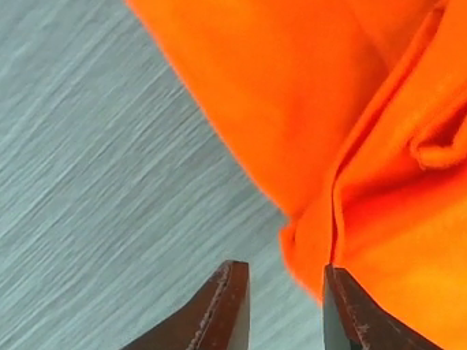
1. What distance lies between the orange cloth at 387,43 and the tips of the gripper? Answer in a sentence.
The fingertips are 3.6 inches from the orange cloth at 387,43.
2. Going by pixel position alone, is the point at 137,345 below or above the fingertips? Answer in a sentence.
In the frame, the point at 137,345 is below the fingertips.
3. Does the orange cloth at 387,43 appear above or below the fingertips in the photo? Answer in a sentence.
The orange cloth at 387,43 appears above the fingertips in the photo.
